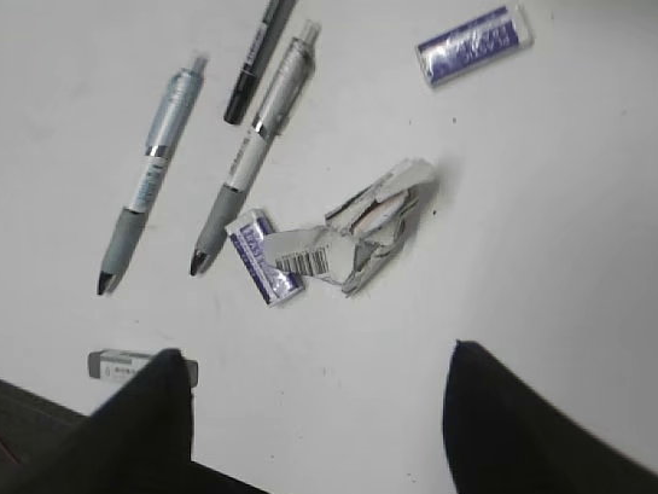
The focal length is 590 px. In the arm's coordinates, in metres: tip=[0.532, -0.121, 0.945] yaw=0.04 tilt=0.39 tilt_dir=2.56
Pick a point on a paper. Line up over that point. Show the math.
Paper: pixel (376, 224)
Going straight down, the gripper lands at: (428, 251)
Offset right in the picture ≈ -0.024 m
Offset up in the picture ≈ 0.013 m
Picture right, in the arm's axes = (cos(yaw), sin(yaw)) = (cos(0.04), sin(0.04)) = (0.999, 0.040)
Picture up, in the arm's axes = (-sin(yaw), cos(yaw)) = (-0.040, 0.999)
Move = offset right · picture right + offset up · picture up = -0.024 · (0.999, 0.040) + 0.013 · (-0.040, 0.999) = (-0.024, 0.012) m
New position = tip + move = (0.532, -0.121) + (-0.024, 0.012) = (0.508, -0.109) m
Length of the move = √((-0.024)² + 0.012²) = 0.027 m
Lined up to begin with (within 0.02 m)? 0.027 ≥ 0.02, so no
